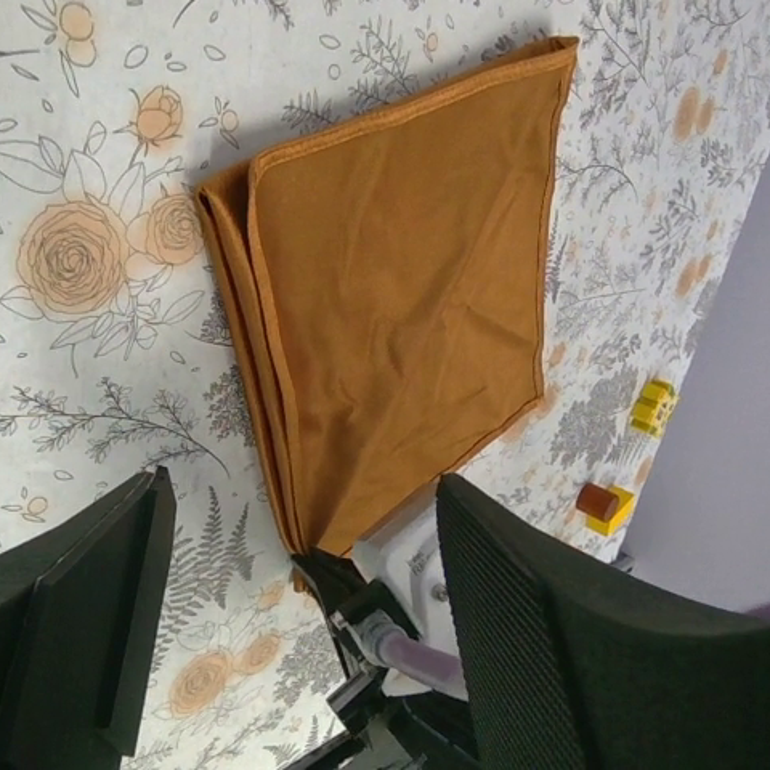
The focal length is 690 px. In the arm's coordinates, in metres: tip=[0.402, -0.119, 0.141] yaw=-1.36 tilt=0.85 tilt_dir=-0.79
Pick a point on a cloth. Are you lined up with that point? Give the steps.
Cloth: at (374, 225)
Spot straight below the gripper: (42, 325)
Offset right in the image ≈ 0.155 m
Offset up in the image ≈ 0.012 m
Image right, in the arm's axes = (cos(yaw), sin(yaw)) = (cos(-1.36), sin(-1.36)) = (0.209, -0.978)
Image up, in the arm's axes = (-sin(yaw), cos(yaw)) = (0.978, 0.209)
Move = offset right * image right + offset up * image up = 0.155 * (0.209, -0.978) + 0.012 * (0.978, 0.209) = (0.044, -0.149) m
Goal = tip + move = (0.402, -0.119) + (0.044, -0.149) = (0.446, -0.268) m
Length of the move = sqrt(0.044^2 + (-0.149)^2) = 0.155 m
Lined up (within 0.02 m)? 0.155 >= 0.02, so no
